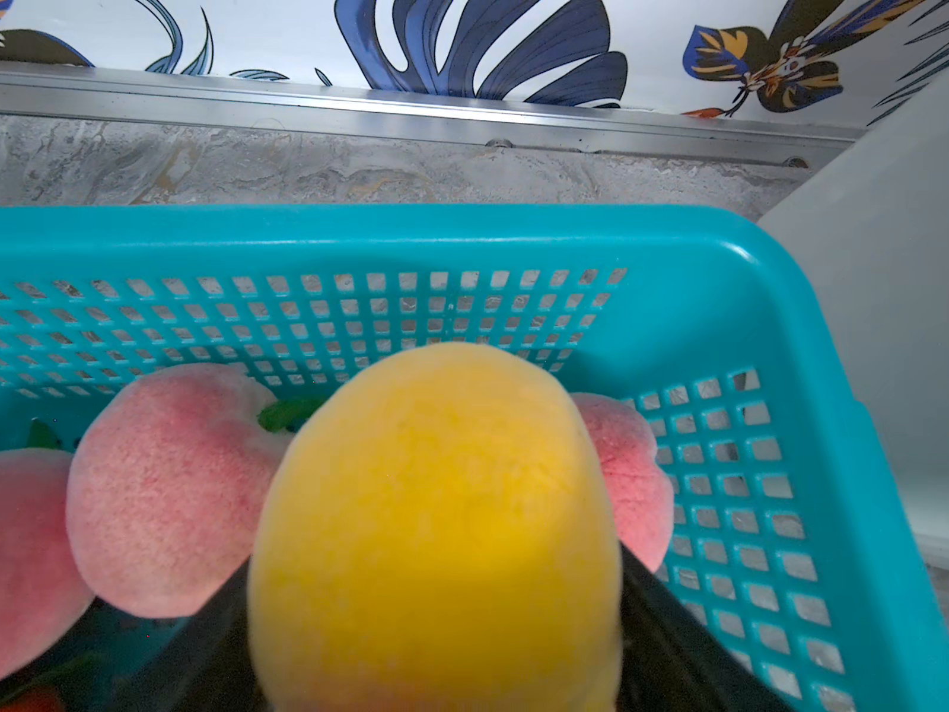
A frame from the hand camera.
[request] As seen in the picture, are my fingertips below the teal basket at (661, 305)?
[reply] Yes.
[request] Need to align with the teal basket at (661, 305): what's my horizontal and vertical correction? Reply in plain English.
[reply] Aiming the tool tip at the teal basket without moving forward requires 3.2 inches to the right and 1.2 inches up.
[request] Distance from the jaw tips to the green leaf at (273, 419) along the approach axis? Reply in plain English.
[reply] The forward distance from the fingertips along the gripper's pointing direction to the green leaf at (273, 419) is 2.3 inches.
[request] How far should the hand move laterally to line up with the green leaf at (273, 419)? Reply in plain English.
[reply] The lateral shift required before the jaws line up with the green leaf at (273, 419) is 2.5 inches to the left.
